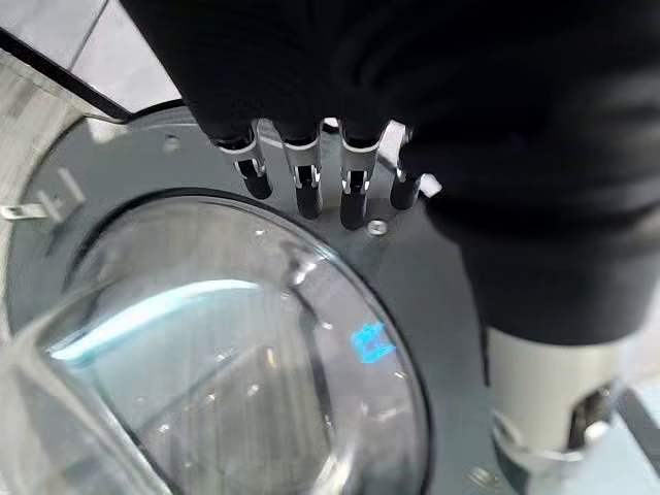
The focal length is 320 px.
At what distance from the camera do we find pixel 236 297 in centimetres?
23.0

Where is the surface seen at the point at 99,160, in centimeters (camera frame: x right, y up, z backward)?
(-18.4, 8.2, -25.1)

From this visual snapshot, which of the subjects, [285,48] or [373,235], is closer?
[285,48]

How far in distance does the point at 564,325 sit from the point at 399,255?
0.117 meters

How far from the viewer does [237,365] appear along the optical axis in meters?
0.232

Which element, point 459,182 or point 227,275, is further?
point 227,275

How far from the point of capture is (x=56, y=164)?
10.29 inches

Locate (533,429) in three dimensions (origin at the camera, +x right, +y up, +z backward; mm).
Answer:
(54, -45, -89)

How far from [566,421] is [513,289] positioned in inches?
1.69

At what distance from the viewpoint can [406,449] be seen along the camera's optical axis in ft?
0.704

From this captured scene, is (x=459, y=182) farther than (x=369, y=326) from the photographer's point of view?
No

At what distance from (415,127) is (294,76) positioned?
0.087ft

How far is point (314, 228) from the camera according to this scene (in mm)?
196

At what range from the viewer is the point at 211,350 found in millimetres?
235

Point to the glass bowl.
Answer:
(228,361)

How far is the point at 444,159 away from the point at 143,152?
9.69 inches

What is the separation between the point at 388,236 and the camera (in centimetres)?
18.0

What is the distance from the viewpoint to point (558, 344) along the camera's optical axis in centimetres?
7.1
